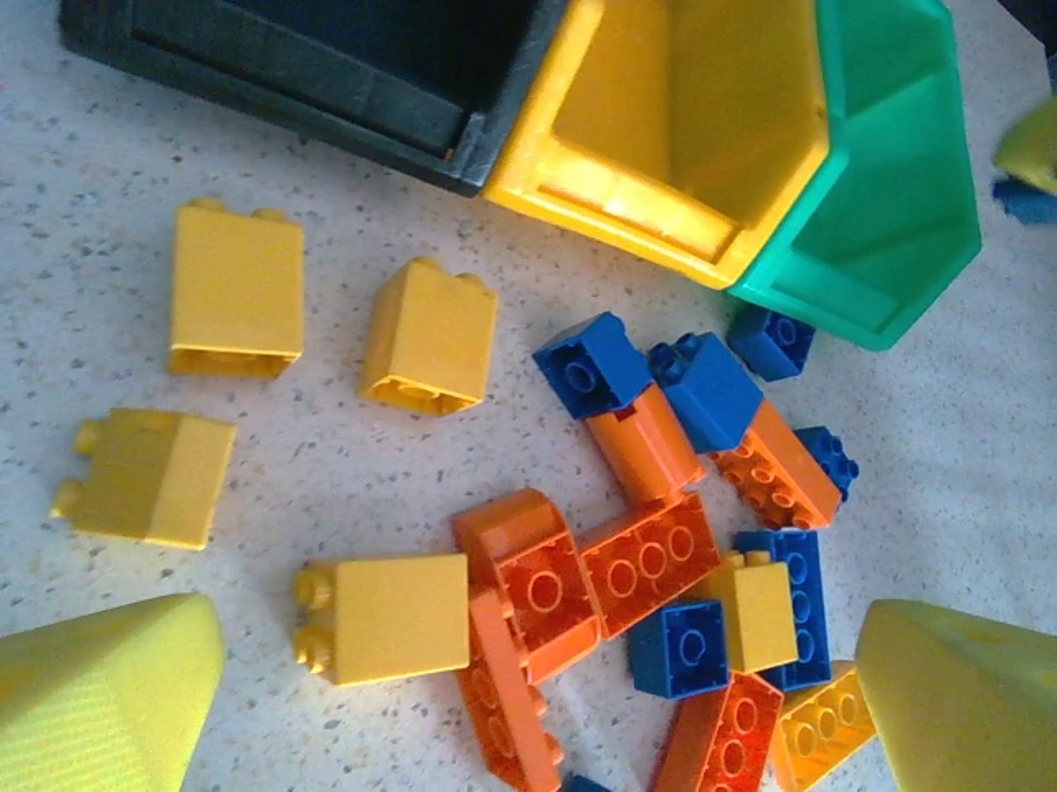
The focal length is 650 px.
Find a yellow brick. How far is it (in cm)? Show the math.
Location: (383, 616)
Edge pixels: (378, 558), (384, 680)
Span in pixels = sqrt((384 - 378)^2 + (680 - 558)^2) = 122 px
Real span ≈ 3.2 cm
Distance = focal length * real span / span in pixels = 650 * 3.2 / 122 = 17.0 cm
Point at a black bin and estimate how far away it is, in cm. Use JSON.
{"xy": [332, 56], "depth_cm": 18.5}
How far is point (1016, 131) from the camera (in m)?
0.238
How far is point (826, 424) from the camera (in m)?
0.346
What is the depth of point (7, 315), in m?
0.166
